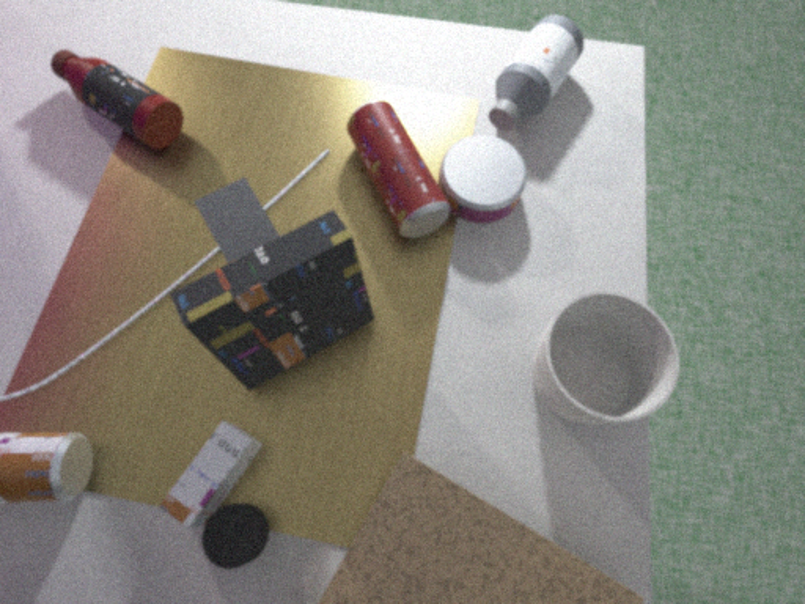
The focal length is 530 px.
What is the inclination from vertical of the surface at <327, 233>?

80 deg

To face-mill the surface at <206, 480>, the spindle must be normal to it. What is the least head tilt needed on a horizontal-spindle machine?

90 deg

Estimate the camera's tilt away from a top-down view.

20 deg

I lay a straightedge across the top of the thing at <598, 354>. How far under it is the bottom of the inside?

7cm

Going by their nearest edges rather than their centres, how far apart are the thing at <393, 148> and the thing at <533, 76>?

9cm

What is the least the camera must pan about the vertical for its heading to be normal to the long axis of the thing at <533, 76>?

57 deg

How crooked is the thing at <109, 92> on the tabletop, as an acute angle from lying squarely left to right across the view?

33 deg

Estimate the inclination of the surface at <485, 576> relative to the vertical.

90 deg

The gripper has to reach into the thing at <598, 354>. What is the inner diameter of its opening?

10cm

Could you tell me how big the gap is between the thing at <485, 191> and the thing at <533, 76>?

2cm

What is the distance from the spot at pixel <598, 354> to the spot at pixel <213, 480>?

34cm

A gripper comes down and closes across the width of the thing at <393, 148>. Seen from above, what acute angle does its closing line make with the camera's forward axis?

65 deg

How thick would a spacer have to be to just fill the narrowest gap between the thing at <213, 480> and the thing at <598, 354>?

24cm

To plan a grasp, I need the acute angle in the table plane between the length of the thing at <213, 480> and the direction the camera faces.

30 deg

